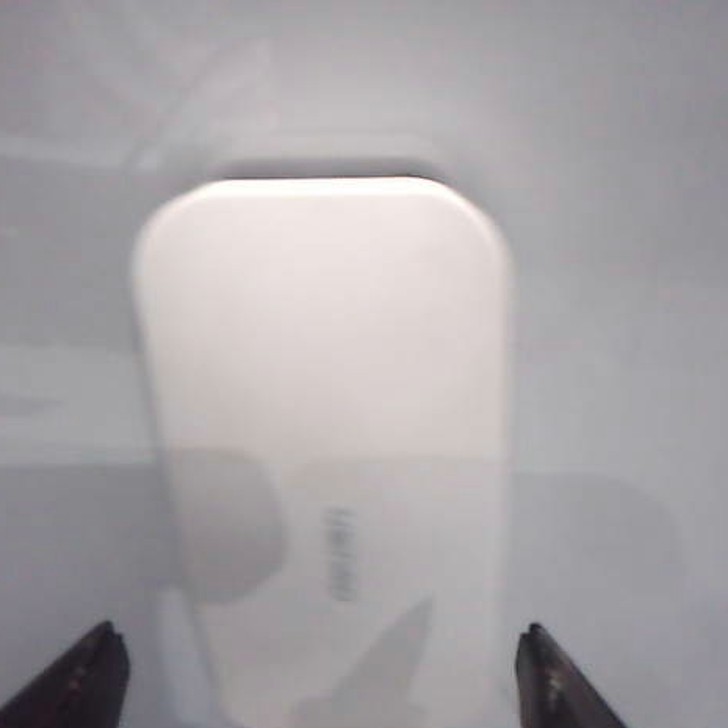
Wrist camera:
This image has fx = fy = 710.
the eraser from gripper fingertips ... 1.6 inches
